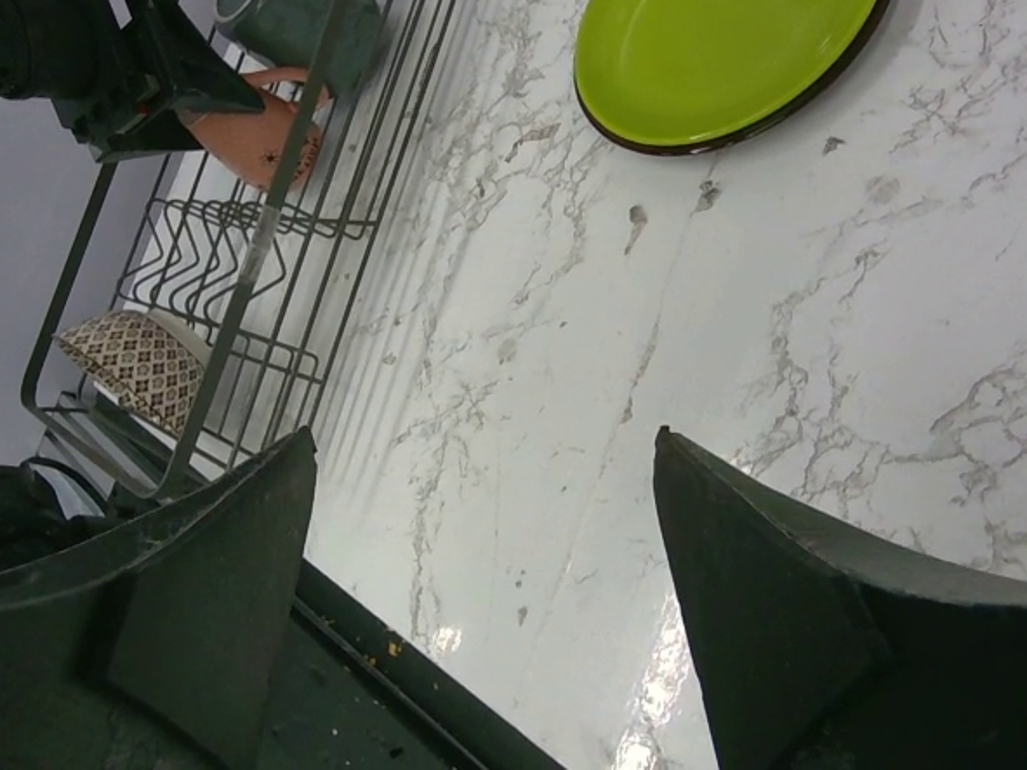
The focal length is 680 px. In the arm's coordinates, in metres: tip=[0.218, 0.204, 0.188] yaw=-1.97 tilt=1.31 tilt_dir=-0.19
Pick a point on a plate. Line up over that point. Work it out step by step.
Plate: pixel (713, 35)
Going straight down, the gripper lands at: (743, 527)
Gap right in the image ≈ 0.025 m (measured parallel to the ground, though from here the point appears left of the landing spot)
Gap up in the image ≈ 0.236 m
Image right, in the arm's axes = (cos(yaw), sin(yaw)) = (cos(-1.97), sin(-1.97)) = (-0.389, -0.921)
Image up, in the arm's axes = (-sin(yaw), cos(yaw)) = (0.921, -0.389)
Move = gap right × image right + gap up × image up = 0.025 × (-0.389, -0.921) + 0.236 × (0.921, -0.389) = (0.208, -0.115) m
Goal = tip + move = (0.218, 0.204) + (0.208, -0.115) = (0.426, 0.089) m
Distance to move = √(0.208² + (-0.115)²) = 0.238 m
Already lined up (within 0.02 m)? 0.238 ≥ 0.02, so no
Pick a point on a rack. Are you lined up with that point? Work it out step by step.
Rack: pixel (289, 305)
Going straight down, the gripper lands at: (743, 527)
Gap right in the image ≈ -0.316 m
Gap up in the image ≈ 0.191 m
Image right, in the arm's axes = (cos(yaw), sin(yaw)) = (cos(-1.97), sin(-1.97)) = (-0.389, -0.921)
Image up, in the arm's axes = (-sin(yaw), cos(yaw)) = (0.921, -0.389)
Move = gap right × image right + gap up × image up = -0.316 × (-0.389, -0.921) + 0.191 × (0.921, -0.389) = (0.299, 0.217) m
Goal = tip + move = (0.218, 0.204) + (0.299, 0.217) = (0.517, 0.421) m
Distance to move = √(0.299² + 0.217²) = 0.369 m
Lined up (within 0.02 m)? 0.369 ≥ 0.02, so no
